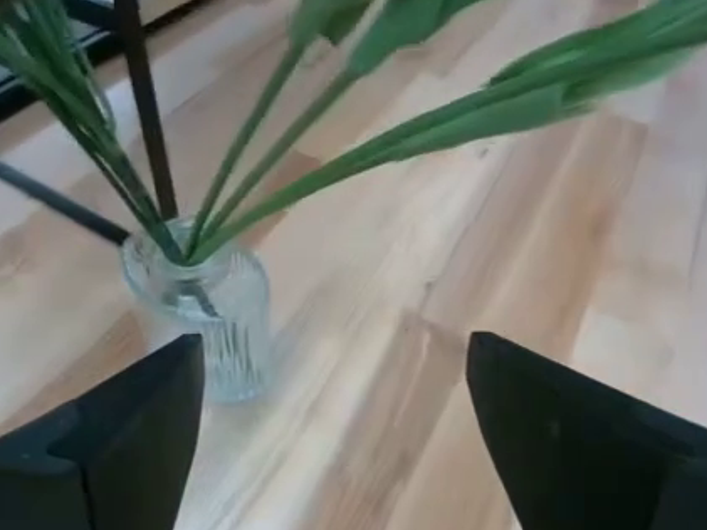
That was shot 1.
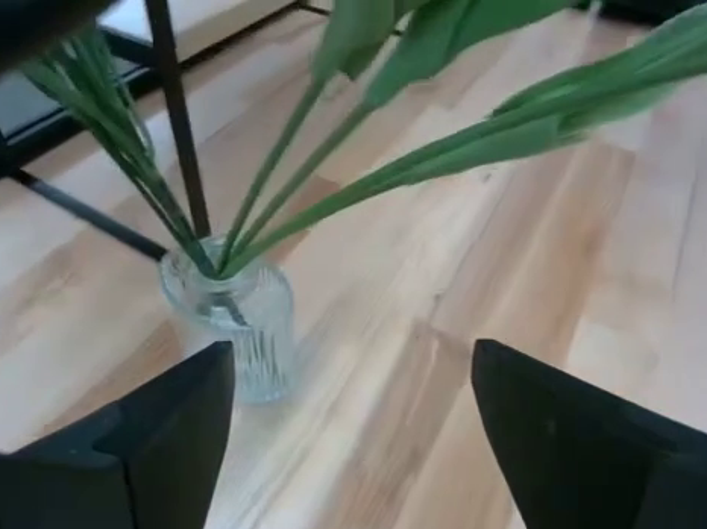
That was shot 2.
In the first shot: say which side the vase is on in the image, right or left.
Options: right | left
left
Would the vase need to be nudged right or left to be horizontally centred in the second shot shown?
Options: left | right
right
